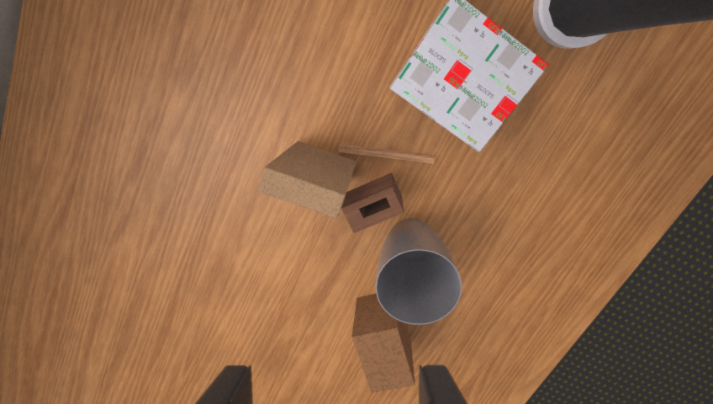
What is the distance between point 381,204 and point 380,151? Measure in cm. 6.8
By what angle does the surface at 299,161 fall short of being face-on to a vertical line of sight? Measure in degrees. 90
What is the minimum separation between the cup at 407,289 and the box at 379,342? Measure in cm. 3.7
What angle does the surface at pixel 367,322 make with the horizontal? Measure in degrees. 90
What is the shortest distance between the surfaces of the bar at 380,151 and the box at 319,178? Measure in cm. 0.5
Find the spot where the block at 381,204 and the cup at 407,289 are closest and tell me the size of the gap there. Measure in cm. 2.0
